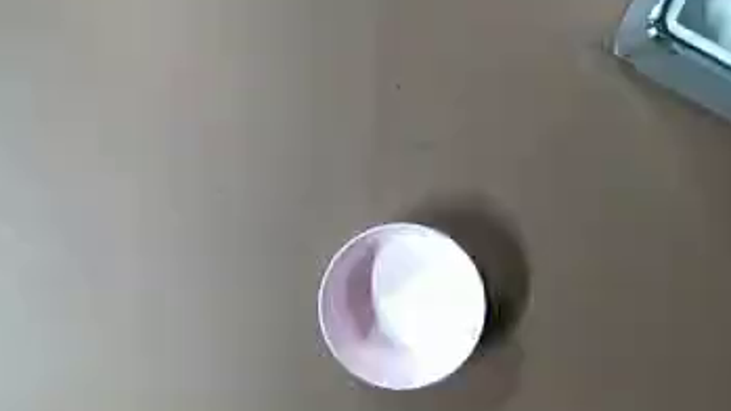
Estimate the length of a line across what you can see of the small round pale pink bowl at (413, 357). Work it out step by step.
Real size ≈ 12.1 cm
Edge pixels: (319, 306), (484, 306)
Size in pixels = 484 - 319 = 165 px
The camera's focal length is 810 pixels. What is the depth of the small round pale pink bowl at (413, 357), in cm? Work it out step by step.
Depth = focal length × real size / size in pixels = 810 × 12.1 / 165 = 59.4 cm
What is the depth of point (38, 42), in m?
0.60
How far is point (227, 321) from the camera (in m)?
0.62
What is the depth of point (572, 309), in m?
0.62
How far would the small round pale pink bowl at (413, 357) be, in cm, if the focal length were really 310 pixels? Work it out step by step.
Depth = focal length × real size / size in pixels = 310 × 12.1 / 165 = 22.7 cm
